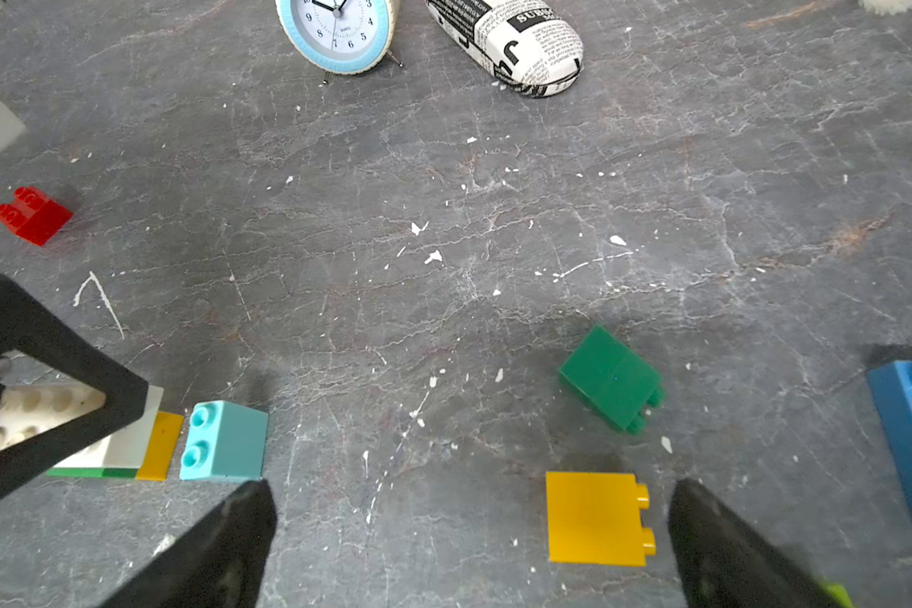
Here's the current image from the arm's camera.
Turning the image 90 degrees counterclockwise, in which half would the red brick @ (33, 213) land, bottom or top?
bottom
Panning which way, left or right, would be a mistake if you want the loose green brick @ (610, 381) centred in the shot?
left
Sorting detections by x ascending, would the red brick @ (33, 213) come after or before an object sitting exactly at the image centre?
before
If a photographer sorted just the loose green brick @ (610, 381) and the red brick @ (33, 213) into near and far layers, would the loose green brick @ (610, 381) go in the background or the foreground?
the foreground
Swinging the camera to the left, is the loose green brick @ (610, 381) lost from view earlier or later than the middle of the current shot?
earlier
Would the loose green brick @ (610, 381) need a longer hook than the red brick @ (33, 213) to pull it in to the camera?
no
